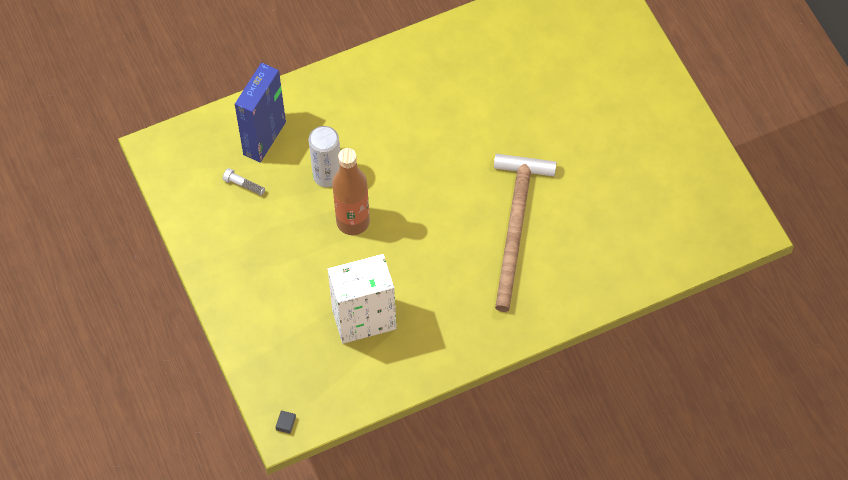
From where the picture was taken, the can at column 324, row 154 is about 3.73 m away.
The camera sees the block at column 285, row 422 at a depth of 3.61 m.
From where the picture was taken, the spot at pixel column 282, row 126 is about 3.89 m away.
